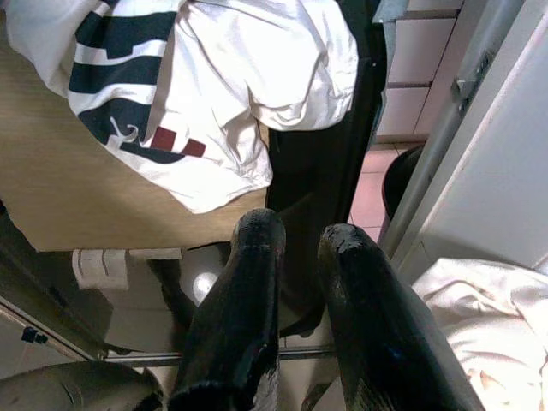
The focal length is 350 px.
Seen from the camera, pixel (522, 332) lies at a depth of two hundred seventeen millimetres.
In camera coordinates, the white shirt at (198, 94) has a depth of two hundred seventy-two millimetres.
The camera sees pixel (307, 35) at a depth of two hundred seventy millimetres.
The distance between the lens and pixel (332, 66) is two hundred ninety-four millimetres.
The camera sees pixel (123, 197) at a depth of three hundred ninety-four millimetres.
